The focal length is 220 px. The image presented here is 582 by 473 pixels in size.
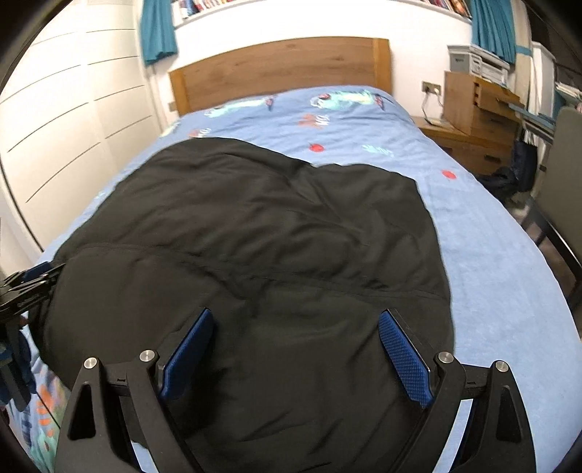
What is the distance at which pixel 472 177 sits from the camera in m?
0.446

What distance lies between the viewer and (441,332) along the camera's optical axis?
115 mm

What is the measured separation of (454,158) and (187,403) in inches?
62.56

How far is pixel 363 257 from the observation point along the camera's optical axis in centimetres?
13.8

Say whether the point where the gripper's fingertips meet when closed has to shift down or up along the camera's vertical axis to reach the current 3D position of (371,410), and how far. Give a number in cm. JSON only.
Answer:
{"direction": "down", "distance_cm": 4.2}

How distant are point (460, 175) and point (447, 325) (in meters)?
0.514

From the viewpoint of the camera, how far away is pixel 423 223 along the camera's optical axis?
7.30 inches

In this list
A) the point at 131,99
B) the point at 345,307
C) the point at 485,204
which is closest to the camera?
the point at 345,307

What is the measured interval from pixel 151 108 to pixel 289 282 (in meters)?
2.000

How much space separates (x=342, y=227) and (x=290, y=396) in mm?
117

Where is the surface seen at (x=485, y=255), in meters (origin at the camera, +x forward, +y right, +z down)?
(0.244, 0.284, 0.012)

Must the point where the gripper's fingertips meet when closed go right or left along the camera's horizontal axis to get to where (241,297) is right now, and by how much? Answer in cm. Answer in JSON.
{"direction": "left", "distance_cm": 3.1}

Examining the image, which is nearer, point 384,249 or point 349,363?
point 349,363

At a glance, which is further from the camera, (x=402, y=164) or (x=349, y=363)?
(x=402, y=164)

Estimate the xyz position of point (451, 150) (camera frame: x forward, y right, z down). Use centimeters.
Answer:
(105.1, 97.5, -60.3)

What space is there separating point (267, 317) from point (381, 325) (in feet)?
0.201

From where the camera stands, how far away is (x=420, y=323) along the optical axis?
0.390 feet

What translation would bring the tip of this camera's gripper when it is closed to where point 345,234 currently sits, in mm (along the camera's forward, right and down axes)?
(21, 33, -46)

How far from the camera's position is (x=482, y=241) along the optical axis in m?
0.267

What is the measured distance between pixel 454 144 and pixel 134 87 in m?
2.259

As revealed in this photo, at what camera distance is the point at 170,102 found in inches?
51.81

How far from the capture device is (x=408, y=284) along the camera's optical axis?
136 mm

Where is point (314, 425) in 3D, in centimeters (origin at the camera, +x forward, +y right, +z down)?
(7.9, 0.9, 8.2)

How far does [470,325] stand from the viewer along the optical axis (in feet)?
0.586

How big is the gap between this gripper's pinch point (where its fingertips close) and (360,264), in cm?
4.8

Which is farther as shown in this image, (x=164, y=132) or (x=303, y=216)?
(x=164, y=132)

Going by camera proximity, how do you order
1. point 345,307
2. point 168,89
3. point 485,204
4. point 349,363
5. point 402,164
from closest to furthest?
point 349,363 < point 345,307 < point 485,204 < point 402,164 < point 168,89
